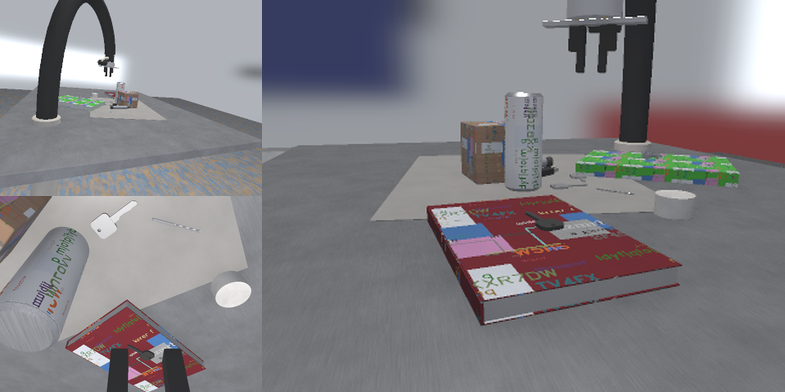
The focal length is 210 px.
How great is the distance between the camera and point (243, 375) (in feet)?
1.426

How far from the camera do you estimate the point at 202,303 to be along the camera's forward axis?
12.16 inches

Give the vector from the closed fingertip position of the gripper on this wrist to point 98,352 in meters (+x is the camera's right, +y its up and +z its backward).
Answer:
(-0.064, -0.067, -0.244)

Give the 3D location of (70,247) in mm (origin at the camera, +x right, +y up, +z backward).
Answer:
(-60, 46, -207)

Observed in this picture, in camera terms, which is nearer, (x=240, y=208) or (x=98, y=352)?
(x=240, y=208)

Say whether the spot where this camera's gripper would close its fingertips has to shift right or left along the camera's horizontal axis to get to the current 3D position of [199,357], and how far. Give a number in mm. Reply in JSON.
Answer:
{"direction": "right", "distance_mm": 121}

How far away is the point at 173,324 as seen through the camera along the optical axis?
1.111ft

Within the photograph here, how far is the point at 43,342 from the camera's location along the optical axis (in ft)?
0.510

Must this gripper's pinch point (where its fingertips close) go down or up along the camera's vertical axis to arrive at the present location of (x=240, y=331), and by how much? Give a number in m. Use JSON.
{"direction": "down", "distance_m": 0.030}

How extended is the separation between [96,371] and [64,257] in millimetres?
315

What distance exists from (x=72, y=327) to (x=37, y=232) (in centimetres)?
16.4

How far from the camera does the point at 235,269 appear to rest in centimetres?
26.8

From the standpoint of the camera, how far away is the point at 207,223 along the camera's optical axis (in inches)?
9.09

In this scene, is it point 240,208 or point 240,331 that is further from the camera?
point 240,331

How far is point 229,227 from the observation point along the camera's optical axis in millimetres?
233

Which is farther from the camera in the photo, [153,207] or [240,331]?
[240,331]

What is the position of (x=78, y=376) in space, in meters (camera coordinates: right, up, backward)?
(-0.113, -0.179, -0.451)

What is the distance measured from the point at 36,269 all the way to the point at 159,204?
139 mm

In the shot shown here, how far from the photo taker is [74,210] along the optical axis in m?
0.224

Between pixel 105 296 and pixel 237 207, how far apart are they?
0.195m

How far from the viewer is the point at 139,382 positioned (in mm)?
426

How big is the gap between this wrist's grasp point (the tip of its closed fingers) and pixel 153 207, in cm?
16.3

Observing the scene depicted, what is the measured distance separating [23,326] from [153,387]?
0.366m

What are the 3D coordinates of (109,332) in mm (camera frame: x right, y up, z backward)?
(-34, -62, -329)

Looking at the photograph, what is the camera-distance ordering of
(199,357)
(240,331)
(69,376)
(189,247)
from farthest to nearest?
(69,376) → (199,357) → (240,331) → (189,247)

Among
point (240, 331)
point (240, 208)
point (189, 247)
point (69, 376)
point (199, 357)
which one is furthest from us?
point (69, 376)

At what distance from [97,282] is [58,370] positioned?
0.827 feet
